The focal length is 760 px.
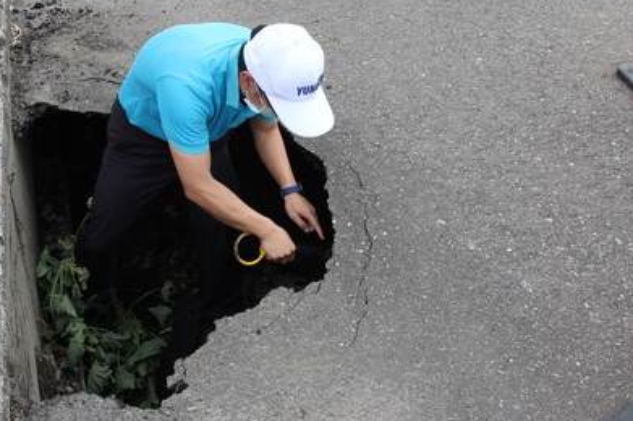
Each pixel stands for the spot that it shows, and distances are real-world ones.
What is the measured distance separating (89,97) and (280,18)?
117 cm

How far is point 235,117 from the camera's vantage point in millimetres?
2804

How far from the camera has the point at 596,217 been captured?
2930 millimetres

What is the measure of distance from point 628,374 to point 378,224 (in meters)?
0.96

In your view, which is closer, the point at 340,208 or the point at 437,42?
the point at 340,208

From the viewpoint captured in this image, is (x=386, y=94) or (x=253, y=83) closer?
(x=253, y=83)

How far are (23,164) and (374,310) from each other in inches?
69.3

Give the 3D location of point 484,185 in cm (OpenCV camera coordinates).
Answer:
(66, -10, 304)

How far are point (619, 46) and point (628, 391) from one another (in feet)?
6.94

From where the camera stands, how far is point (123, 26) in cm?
399

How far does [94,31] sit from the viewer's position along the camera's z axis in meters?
3.94

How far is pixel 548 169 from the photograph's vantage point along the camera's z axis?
3.14 meters

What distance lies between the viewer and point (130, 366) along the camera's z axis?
3.16 metres

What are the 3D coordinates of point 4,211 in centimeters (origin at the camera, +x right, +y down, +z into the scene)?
(-108, 0, 258)

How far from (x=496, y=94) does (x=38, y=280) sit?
219 centimetres

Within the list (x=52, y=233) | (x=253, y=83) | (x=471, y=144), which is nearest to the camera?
(x=253, y=83)

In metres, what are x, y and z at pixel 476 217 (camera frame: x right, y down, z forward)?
(0.59, 0.03, 2.91)

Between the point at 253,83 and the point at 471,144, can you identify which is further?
the point at 471,144

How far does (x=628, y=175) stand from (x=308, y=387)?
1.64 m

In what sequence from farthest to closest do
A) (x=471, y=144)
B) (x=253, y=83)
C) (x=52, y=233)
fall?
(x=52, y=233), (x=471, y=144), (x=253, y=83)

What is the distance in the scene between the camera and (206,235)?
3248 mm

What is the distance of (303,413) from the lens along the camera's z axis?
2.25m

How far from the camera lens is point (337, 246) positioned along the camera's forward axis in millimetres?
2793
